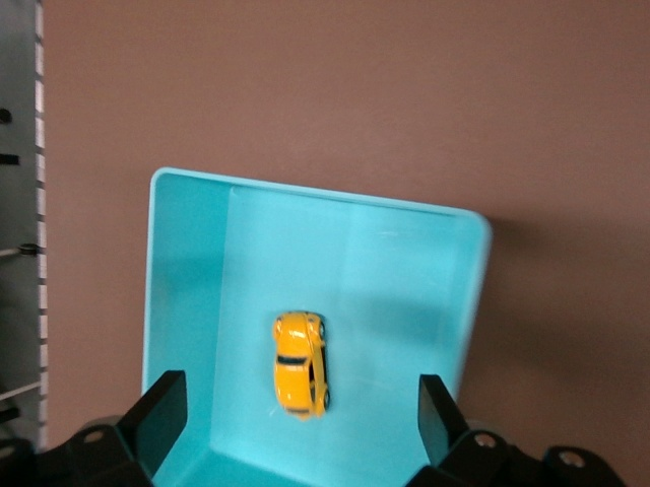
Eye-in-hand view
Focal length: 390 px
- What is the depth value of the spot at (109, 383)?
A. 46.3 cm
B. 71.5 cm
- A
- How big is the depth gap between the spot at (113, 141) and the bin at pixel (188, 265)?
A. 5.9 cm
B. 3.7 cm
C. 9.6 cm
- A
- what's the real distance the bin at pixel (188, 265) to the spot at (69, 234)
A. 19.6 cm
B. 11.7 cm
- A
- Checking: how far is the spot at (69, 234) from my camera right now?
A. 44.7 cm
B. 81.1 cm
C. 24.7 cm
D. 13.6 cm
- A
- What's the depth of the spot at (352, 301) in this frame?
A. 84.5 cm
B. 36.8 cm
C. 55.8 cm
- B
- Distance of the spot at (145, 132) from the lens?
A. 40.2 cm
B. 28.3 cm
- A
- What is the distance between the spot at (113, 141) and the spot at (222, 48), measured point to point?
A. 15.6 cm
B. 75.9 cm
C. 44.9 cm
D. 26.5 cm
- A
- What's the z-distance of the spot at (167, 56) from the camera?
A. 25.5 cm
B. 17.0 cm
C. 38.3 cm
D. 57.5 cm
- C
